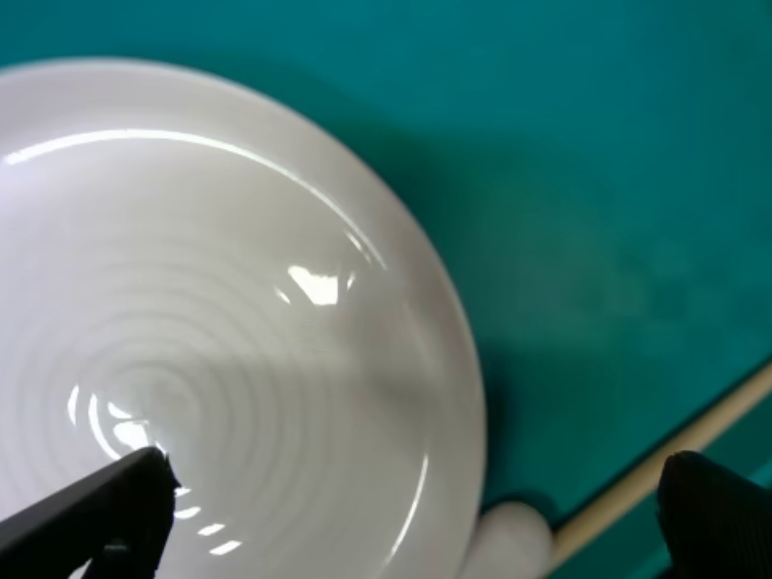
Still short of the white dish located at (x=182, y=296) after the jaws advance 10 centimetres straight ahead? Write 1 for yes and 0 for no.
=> 0
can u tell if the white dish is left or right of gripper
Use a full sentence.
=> For alignment with the white dish, the direction of travel is left.
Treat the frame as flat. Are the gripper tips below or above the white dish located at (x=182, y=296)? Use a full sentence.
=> The gripper tips appear below the white dish located at (x=182, y=296) in the frame.
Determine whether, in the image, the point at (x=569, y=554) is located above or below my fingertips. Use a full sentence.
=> In the image, the point at (x=569, y=554) is below the fingertips.
